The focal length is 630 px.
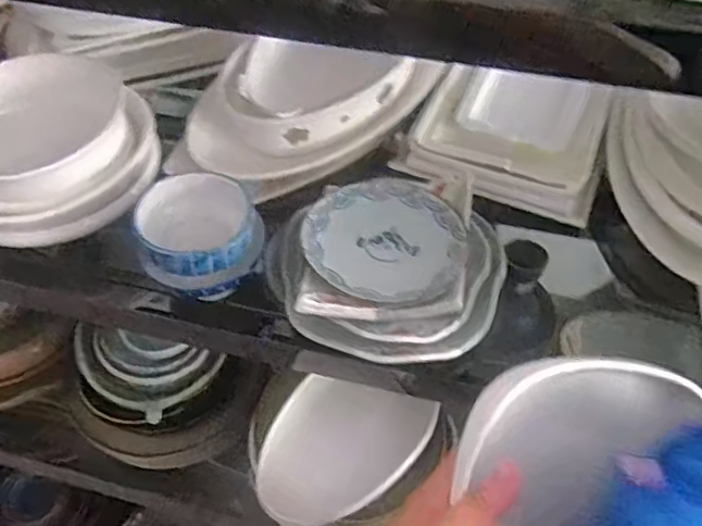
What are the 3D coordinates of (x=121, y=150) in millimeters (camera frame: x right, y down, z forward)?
(-258, -126, 712)

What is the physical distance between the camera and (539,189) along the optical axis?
727mm

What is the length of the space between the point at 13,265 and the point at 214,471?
602 millimetres

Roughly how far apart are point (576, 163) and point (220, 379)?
555 millimetres

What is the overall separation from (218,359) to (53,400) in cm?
33.7

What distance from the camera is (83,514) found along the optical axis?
135.2 cm

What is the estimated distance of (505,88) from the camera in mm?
831

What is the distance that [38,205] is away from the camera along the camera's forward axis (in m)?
0.665

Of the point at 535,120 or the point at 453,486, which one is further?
the point at 535,120

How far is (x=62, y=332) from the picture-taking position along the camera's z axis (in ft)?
3.219

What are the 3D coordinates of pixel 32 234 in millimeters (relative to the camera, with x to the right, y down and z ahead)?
(-356, -32, 707)

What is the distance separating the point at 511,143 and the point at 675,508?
1.750ft

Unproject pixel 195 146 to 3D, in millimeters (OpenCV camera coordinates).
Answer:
(-193, -145, 785)

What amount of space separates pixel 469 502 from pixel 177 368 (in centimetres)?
59.2

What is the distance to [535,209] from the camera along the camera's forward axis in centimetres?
73.0

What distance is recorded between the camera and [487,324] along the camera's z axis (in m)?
0.656

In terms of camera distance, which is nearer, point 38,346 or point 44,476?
point 38,346

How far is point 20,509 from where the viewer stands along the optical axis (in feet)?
4.493

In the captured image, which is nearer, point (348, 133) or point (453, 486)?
point (453, 486)

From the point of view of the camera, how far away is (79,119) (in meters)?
0.746

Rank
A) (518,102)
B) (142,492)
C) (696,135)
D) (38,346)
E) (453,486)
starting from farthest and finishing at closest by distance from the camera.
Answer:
1. (142,492)
2. (38,346)
3. (518,102)
4. (696,135)
5. (453,486)

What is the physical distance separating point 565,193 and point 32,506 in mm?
1281

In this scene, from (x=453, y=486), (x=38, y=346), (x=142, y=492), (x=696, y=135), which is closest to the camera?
(x=453, y=486)
